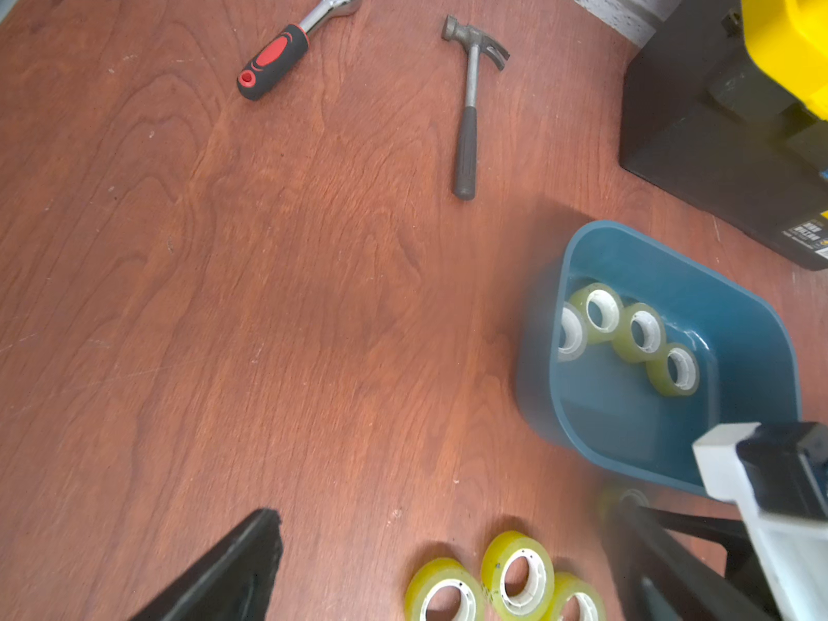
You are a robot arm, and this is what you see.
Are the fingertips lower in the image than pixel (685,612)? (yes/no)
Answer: No.
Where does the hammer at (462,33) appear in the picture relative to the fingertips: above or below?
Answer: In the picture, the hammer at (462,33) is above the fingertips.
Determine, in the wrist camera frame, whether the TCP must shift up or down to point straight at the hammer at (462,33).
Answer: Camera frame says up.
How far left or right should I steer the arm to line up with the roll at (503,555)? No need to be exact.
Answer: My estimate is 4 centimetres right.
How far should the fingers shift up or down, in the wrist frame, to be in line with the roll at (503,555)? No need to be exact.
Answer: 15 centimetres down in the tool frame.
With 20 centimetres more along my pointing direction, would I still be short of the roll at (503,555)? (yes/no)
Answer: No
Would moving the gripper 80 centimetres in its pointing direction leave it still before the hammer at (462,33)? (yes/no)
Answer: No
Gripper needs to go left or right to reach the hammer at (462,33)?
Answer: The hammer at (462,33)? right.
